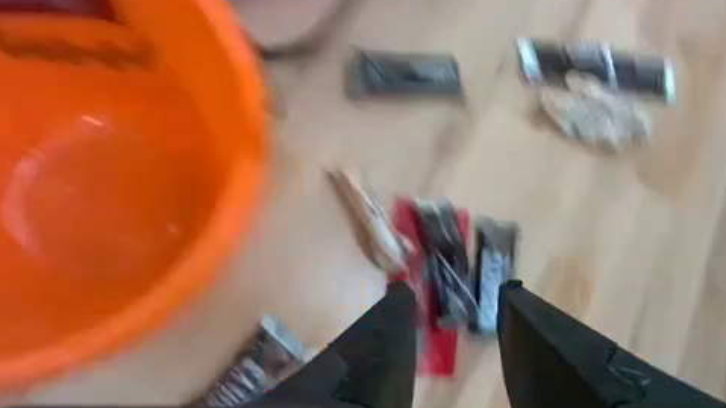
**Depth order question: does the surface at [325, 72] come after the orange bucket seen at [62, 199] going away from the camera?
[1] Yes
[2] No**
1

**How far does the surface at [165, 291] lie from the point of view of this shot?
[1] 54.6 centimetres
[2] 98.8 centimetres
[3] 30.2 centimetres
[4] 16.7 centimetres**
4

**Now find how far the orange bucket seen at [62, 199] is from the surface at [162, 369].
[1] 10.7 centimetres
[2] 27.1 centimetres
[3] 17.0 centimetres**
1

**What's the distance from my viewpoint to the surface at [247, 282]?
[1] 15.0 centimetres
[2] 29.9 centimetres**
2

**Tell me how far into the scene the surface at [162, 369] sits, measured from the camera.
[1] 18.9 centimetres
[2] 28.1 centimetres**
2

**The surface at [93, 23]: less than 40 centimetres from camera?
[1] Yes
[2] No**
1

